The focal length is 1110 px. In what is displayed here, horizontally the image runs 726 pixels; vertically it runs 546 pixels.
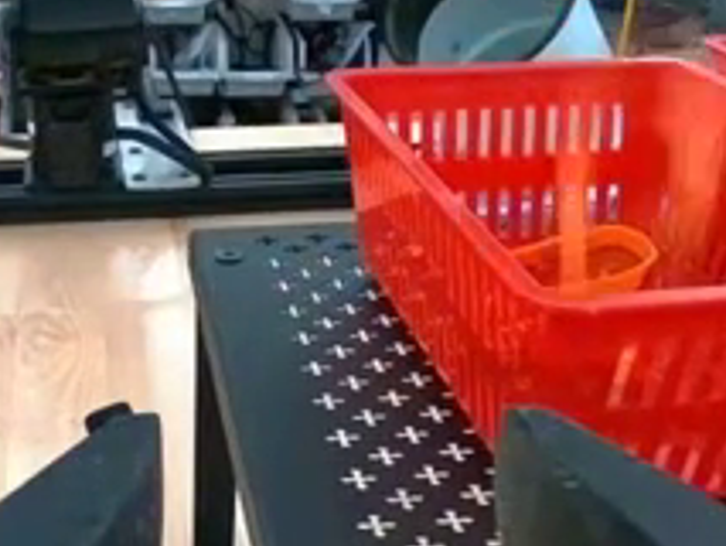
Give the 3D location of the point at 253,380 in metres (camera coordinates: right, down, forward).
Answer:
(-0.028, 0.027, 0.272)

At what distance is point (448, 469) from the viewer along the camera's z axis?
0.244 meters

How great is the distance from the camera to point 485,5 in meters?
0.652

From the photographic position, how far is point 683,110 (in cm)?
33.6

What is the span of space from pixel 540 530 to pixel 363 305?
0.709 ft

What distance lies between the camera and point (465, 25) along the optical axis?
0.656 meters

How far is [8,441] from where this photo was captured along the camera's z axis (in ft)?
1.555

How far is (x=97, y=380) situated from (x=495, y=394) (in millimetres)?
334

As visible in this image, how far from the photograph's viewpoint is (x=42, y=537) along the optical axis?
74mm

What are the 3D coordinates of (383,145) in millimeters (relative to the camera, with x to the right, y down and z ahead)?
(4, -31, 270)

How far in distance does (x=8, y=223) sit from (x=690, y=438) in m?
0.554

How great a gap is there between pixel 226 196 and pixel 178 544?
0.336m

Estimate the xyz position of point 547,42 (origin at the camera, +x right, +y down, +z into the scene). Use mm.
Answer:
(90, -115, 569)

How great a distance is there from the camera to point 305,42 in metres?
2.318

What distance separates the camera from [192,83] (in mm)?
2262

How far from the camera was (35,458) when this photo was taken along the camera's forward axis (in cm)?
46.3

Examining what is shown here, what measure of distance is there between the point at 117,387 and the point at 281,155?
0.296m

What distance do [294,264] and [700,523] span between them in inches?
10.15
